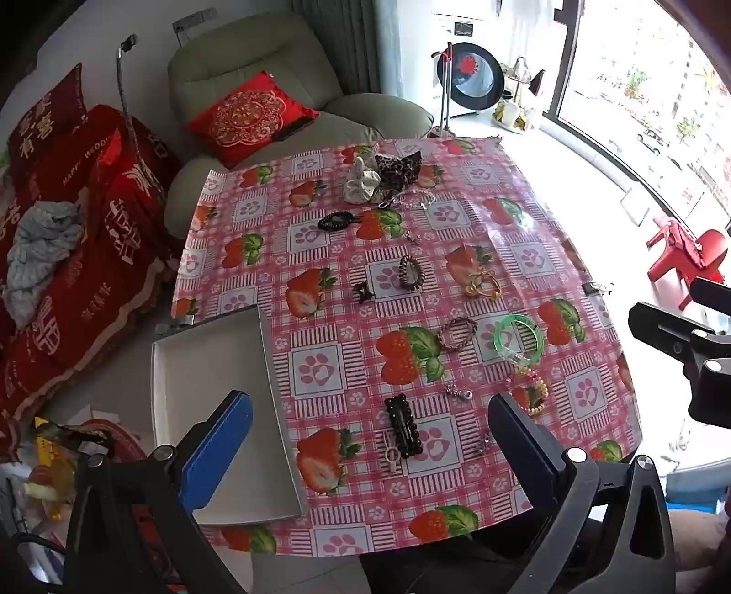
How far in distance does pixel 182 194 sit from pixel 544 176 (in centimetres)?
198.5

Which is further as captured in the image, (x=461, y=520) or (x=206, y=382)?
(x=206, y=382)

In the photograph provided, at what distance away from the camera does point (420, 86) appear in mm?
1055

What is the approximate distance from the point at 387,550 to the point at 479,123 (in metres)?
2.51

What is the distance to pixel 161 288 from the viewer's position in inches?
37.10

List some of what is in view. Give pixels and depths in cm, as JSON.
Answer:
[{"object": "black beaded clip", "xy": [402, 425], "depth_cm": 32.2}, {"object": "white tray", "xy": [206, 361], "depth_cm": 37.7}]

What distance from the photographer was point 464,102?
54.37 inches

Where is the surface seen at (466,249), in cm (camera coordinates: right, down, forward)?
(16.4, -10.5, 44.4)

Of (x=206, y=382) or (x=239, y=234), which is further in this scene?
(x=239, y=234)

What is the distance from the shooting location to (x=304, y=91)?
95.7 cm

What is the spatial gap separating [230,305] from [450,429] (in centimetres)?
38.2

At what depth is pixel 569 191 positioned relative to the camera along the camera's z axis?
137.9 centimetres

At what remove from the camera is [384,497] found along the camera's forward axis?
0.29 metres

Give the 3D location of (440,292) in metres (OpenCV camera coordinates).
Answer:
(0.108, -0.029, 0.410)

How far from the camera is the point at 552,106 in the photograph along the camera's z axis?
1.51 m

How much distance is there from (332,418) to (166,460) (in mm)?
293

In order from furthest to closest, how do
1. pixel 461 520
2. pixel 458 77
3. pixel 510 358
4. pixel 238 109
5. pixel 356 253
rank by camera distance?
pixel 458 77 > pixel 238 109 > pixel 356 253 > pixel 510 358 > pixel 461 520

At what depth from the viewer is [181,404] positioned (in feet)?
1.14
